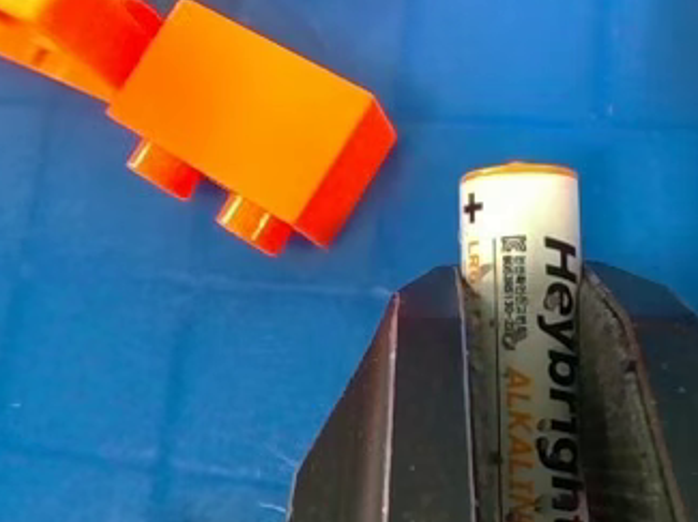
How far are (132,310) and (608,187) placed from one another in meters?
0.074

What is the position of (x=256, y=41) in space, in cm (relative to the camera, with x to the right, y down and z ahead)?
(-1.3, -3.1, 11.8)

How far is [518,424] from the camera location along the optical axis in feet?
0.299

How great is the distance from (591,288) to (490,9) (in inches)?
2.14

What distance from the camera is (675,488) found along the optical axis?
0.200ft

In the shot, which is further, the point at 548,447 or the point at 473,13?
the point at 473,13

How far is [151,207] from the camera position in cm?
13.6

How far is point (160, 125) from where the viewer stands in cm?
12.1

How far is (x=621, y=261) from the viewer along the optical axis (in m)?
0.112

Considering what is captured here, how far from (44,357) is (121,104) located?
0.142 feet

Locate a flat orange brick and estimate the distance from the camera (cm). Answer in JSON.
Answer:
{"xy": [248, 125], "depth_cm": 11.7}

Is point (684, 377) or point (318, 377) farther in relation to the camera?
point (318, 377)

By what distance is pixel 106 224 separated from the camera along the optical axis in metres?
0.138

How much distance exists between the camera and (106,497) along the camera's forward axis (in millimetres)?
130

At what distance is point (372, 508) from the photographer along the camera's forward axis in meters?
0.063

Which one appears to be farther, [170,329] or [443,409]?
[170,329]

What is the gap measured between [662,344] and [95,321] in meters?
0.091

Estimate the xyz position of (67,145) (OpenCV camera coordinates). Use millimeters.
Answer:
(-47, -20, 143)
